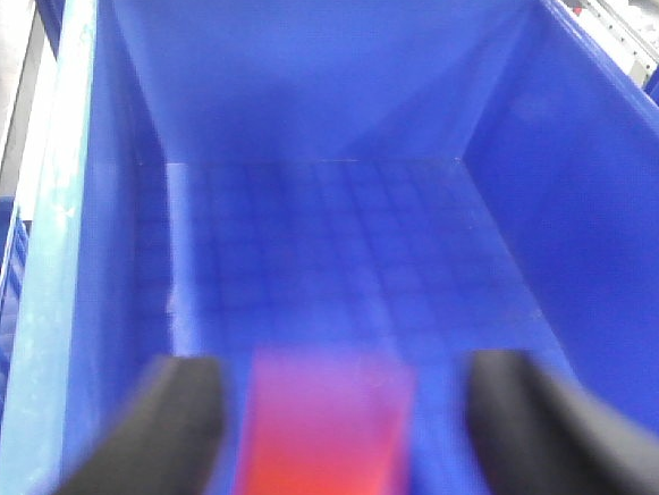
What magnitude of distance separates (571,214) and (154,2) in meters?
0.328

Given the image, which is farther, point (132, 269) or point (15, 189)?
point (15, 189)

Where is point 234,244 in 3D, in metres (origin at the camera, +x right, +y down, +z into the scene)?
(-0.076, -0.002, 0.446)

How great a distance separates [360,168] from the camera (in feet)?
1.730

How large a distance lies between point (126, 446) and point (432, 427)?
0.315 metres

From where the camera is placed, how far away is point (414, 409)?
1.243ft

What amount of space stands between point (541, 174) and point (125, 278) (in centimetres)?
31.1

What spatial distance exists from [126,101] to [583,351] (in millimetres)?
370

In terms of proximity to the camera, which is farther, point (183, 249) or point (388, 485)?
point (183, 249)

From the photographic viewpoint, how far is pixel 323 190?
0.502 metres

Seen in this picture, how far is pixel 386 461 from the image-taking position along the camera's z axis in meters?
0.265

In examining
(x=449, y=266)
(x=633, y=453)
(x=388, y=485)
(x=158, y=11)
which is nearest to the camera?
(x=633, y=453)

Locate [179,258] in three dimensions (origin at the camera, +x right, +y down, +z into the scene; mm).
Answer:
(-114, 8, 429)

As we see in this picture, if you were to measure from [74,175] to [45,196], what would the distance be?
0.015 m

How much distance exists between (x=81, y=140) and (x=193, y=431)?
19.8 cm

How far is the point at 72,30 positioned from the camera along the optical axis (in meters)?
0.310

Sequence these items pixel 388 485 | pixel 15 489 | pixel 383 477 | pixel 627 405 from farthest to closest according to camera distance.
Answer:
pixel 627 405 > pixel 388 485 > pixel 383 477 > pixel 15 489

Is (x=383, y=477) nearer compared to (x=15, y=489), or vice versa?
(x=15, y=489)

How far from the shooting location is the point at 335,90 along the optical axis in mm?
465

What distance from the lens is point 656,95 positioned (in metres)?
0.494

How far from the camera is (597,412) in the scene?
0.283 feet

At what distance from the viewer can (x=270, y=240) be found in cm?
45.5

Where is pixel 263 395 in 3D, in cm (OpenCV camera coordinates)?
(-3.1, 7.1, 27.0)
